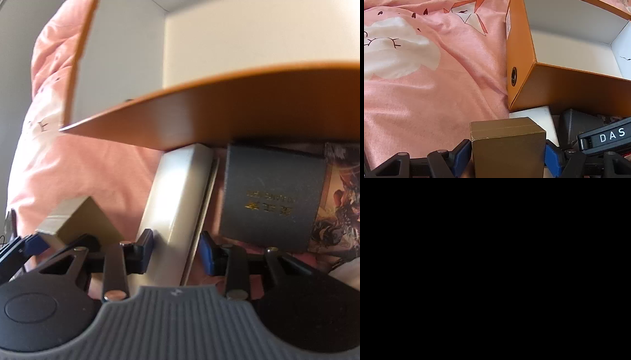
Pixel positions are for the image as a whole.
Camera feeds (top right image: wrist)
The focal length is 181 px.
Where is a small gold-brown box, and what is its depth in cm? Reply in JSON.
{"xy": [508, 154], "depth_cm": 13.0}
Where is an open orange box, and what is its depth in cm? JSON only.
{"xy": [556, 83], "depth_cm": 20.9}
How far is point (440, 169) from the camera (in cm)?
7.8
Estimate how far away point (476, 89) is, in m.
0.271
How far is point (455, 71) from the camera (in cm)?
26.5
